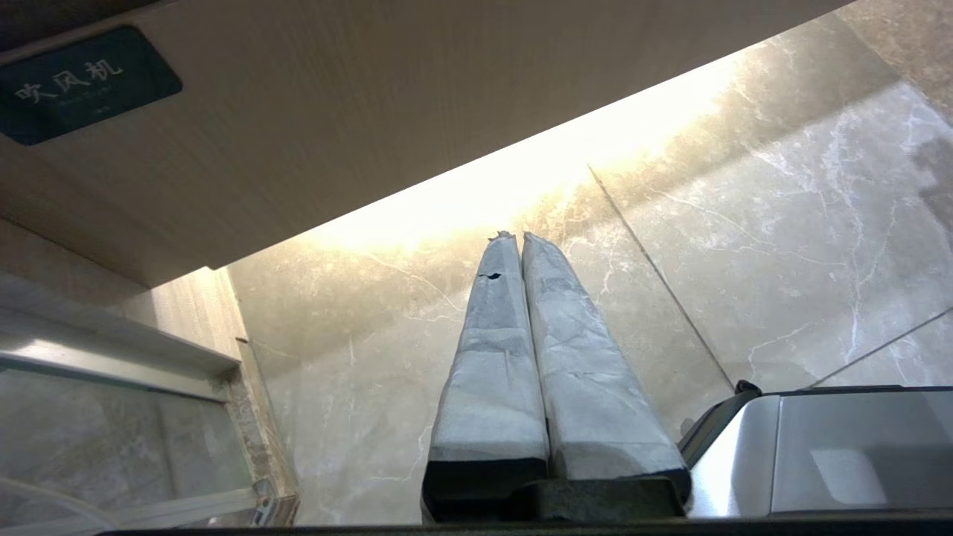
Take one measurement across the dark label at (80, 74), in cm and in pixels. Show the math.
Actual span ≈ 5.2 cm
Edge pixels: (70, 44), (96, 122)
Apparent span = √((96 − 70)² + (122 − 44)²) = 82 px
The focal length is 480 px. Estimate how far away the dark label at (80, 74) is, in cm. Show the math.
Distance = focal length × actual span ÷ apparent span = 480 × 5.2 ÷ 82 = 30.4 cm
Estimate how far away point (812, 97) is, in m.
0.788
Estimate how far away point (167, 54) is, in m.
0.293
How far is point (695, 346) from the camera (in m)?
0.656
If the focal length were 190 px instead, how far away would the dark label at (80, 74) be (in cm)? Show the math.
Distance = focal length × actual span ÷ apparent span = 190 × 5.2 ÷ 82 = 12.0 cm
